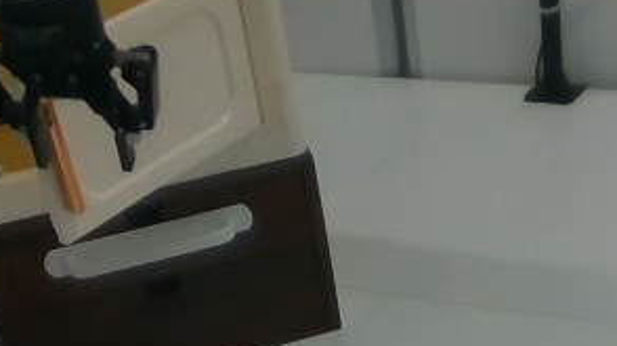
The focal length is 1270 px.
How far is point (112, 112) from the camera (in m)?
0.955
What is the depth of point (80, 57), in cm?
92.0
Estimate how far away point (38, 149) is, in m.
0.991
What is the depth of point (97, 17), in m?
0.902
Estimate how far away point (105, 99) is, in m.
0.947
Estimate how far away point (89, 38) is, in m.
0.898
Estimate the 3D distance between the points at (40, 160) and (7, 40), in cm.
12.9
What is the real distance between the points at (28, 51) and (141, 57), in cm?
8.2
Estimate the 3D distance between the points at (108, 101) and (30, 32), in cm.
9.0
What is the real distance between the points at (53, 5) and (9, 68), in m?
0.089
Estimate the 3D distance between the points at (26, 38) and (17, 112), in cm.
10.4
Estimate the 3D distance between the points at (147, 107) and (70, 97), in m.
0.058
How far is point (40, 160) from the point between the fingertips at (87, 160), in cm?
3.6
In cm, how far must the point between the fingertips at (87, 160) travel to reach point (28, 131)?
5.4
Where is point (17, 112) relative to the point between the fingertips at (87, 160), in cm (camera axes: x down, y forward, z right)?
-3.1, -3.8, -4.4
